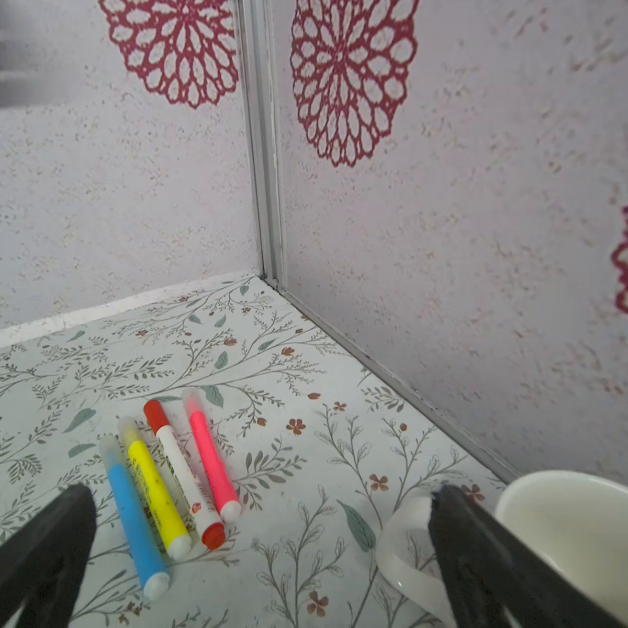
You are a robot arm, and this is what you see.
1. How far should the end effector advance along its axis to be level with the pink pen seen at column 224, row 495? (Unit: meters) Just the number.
0.100
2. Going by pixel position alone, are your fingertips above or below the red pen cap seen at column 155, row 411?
below
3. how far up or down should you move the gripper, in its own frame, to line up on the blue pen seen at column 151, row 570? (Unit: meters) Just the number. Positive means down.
0.137
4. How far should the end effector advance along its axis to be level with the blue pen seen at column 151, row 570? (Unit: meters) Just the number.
0.058
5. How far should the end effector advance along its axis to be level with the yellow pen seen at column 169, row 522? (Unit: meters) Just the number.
0.085
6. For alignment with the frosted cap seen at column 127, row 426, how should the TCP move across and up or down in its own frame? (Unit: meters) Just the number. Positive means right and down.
[-0.120, 0.143]
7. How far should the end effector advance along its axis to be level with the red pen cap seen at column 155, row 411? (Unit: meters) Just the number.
0.184
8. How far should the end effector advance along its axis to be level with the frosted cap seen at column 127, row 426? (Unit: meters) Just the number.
0.173
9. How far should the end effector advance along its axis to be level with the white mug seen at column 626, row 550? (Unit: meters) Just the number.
0.022
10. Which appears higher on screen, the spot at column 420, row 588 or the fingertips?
the fingertips
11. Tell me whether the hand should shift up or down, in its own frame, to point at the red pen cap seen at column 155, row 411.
down
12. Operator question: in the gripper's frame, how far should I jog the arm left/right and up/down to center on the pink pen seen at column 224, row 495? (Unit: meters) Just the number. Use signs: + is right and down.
[-0.026, 0.132]
